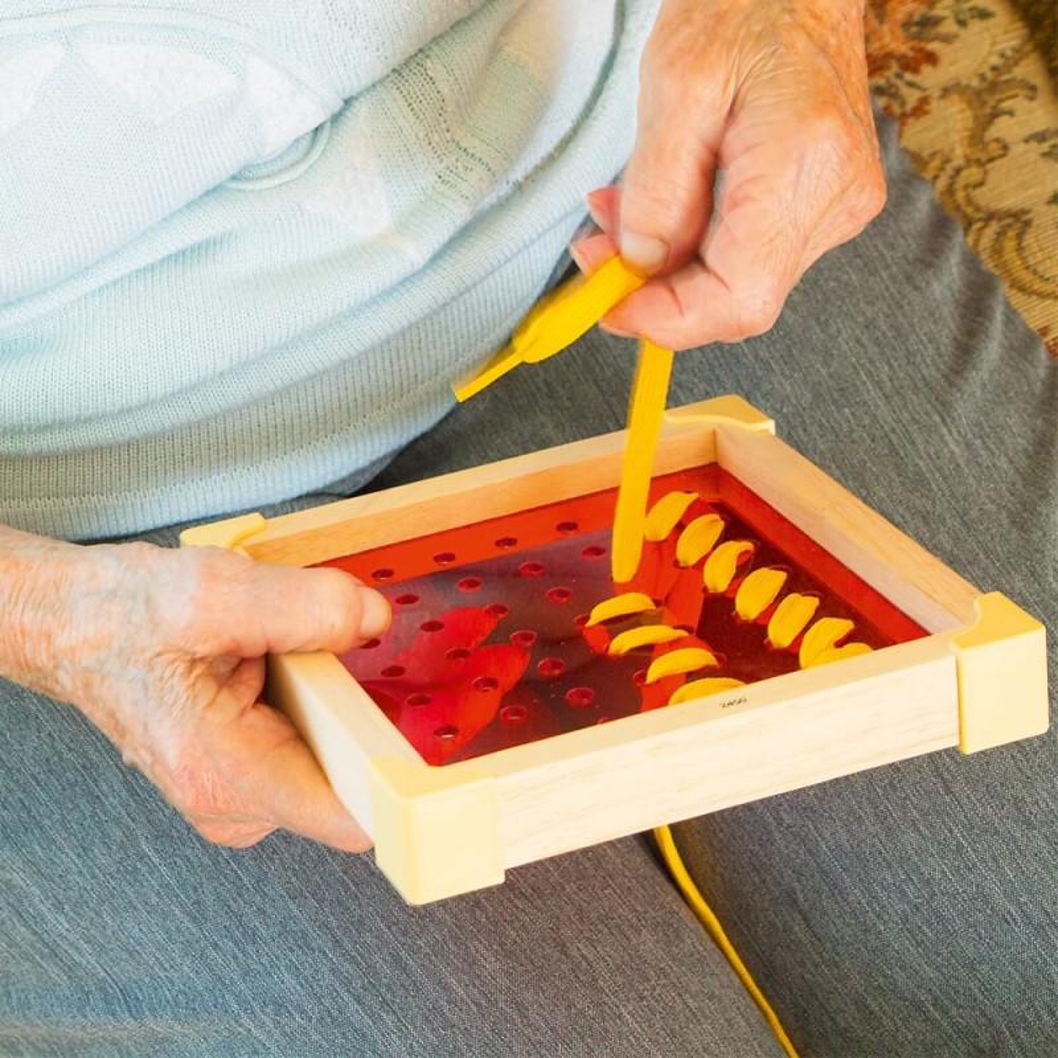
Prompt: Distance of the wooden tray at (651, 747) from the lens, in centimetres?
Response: 60.3

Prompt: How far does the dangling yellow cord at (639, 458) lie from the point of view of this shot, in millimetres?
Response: 710

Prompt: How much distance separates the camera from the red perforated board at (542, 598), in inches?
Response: 27.8

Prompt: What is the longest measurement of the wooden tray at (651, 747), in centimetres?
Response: 20.7

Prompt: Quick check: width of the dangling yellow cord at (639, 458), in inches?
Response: 0.3

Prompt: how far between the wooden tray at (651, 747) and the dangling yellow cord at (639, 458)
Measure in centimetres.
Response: 13.2

